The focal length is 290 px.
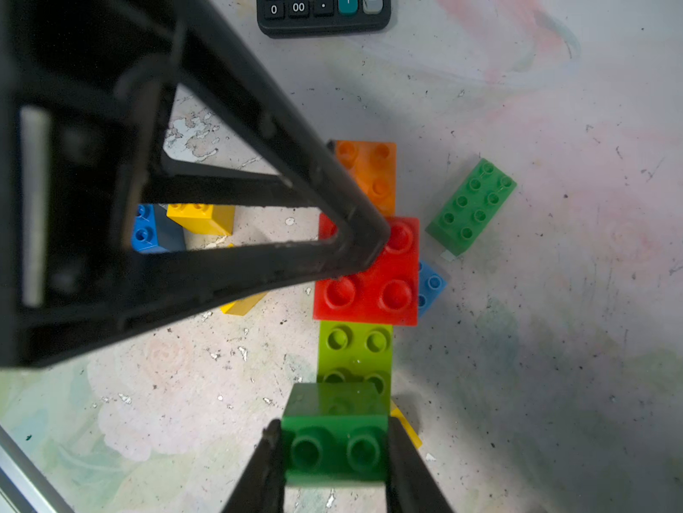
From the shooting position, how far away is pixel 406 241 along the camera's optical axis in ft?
0.286

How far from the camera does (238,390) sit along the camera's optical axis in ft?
0.683

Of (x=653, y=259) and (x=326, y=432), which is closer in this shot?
(x=326, y=432)

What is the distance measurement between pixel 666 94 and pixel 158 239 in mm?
434

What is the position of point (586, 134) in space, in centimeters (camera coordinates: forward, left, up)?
(26.1, -20.9, 9.7)

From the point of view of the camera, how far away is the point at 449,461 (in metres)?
0.202

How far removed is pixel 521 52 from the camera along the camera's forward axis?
279mm

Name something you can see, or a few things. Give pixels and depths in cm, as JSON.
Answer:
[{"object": "loose green oblong brick", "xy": [470, 206], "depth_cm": 22.3}, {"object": "lego strip", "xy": [354, 351], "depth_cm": 11.3}, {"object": "dark green brick", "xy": [335, 406], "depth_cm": 8.9}]

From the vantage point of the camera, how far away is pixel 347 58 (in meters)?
0.273

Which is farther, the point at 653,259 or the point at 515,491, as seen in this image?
the point at 653,259

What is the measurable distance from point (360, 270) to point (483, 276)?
0.181 metres

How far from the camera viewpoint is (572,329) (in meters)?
0.225

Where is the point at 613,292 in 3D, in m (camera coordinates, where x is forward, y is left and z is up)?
(0.232, -0.208, -0.026)

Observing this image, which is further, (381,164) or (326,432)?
(381,164)

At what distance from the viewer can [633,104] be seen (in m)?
0.269

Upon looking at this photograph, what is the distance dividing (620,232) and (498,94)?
14.5 centimetres

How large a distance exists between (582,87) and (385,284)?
31.1 centimetres

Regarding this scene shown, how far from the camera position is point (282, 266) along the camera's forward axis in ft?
0.233
